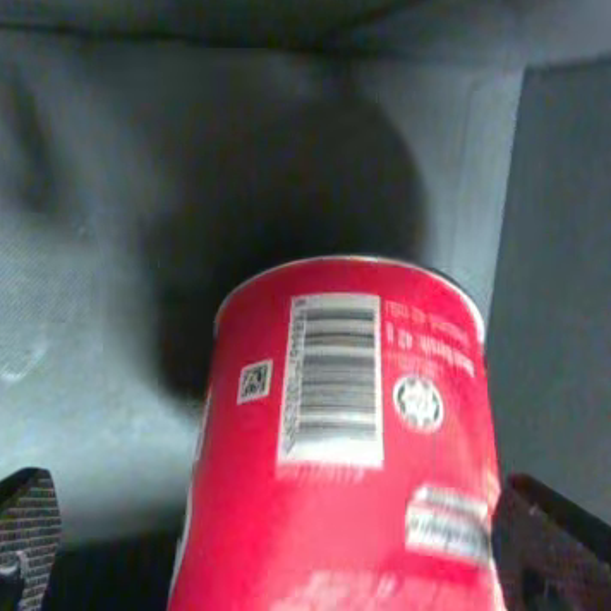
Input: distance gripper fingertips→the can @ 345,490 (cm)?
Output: Approximately 1.4 cm.
